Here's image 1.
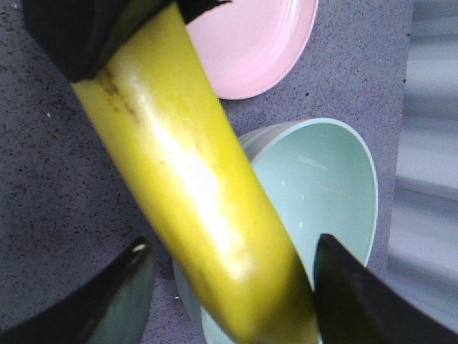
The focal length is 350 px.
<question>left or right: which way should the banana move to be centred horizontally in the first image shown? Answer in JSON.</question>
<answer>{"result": "right"}</answer>
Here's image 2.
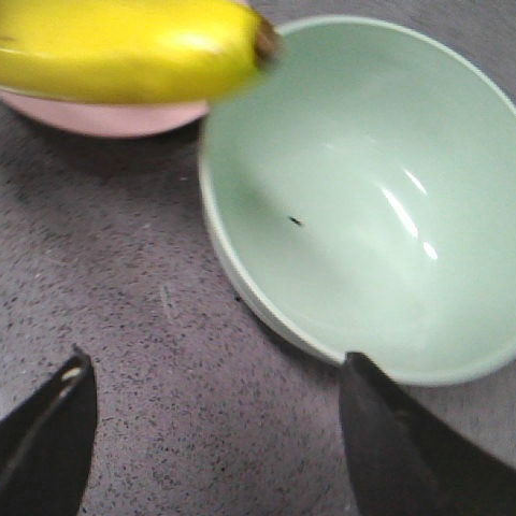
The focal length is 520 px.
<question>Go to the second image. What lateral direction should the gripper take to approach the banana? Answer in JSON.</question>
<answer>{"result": "left"}</answer>
